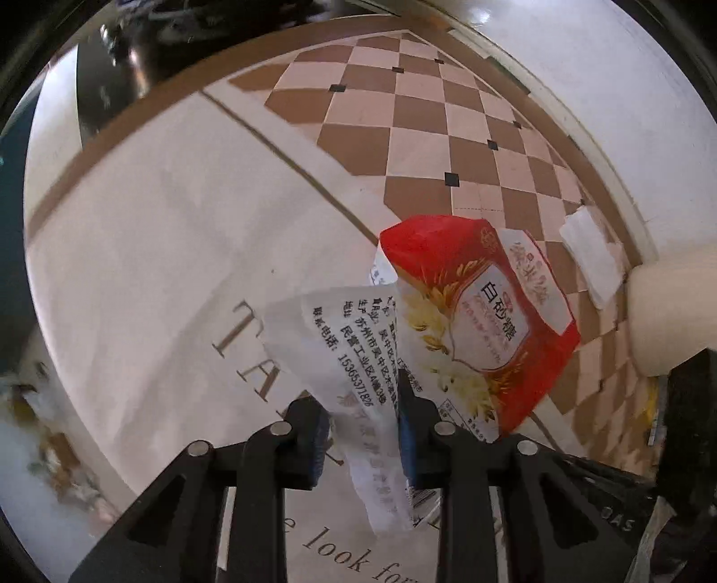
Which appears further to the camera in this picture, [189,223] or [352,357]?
[189,223]

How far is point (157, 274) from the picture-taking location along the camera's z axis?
0.114 meters

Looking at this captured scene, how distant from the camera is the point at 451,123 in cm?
18.9

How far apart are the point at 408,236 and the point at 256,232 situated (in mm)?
84

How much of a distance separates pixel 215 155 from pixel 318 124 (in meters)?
0.072

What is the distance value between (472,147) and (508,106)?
148 millimetres

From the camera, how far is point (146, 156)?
0.120 metres

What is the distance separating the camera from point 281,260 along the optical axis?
0.132 m

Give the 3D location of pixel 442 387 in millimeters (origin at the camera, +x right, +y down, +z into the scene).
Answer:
(45, 45, 139)

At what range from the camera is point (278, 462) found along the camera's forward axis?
2.53 inches

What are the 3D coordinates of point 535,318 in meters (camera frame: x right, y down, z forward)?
(0.127, 0.010, 0.167)

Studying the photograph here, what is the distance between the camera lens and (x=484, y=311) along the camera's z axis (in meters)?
0.155

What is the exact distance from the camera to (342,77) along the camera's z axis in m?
0.171

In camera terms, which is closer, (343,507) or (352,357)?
(352,357)

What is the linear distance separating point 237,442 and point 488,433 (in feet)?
0.465

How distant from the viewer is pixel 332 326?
0.089 meters

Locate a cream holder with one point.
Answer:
(672, 314)

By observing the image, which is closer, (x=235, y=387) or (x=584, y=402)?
(x=235, y=387)
